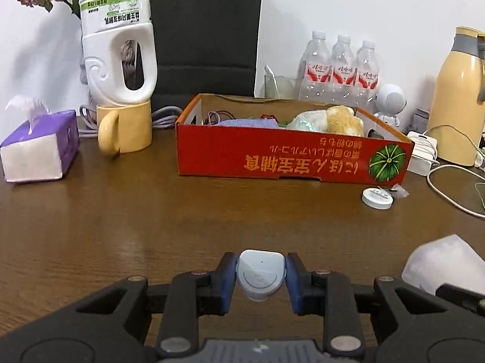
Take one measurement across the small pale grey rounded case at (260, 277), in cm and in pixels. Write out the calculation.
Actual size ≈ 2.5 cm
Edges: (258, 300), (263, 251)
Size in pixels = sqrt((263 - 258)^2 + (300 - 251)^2) = 49 px
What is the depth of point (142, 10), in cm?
34.5
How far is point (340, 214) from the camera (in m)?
0.323
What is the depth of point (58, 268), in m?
0.199
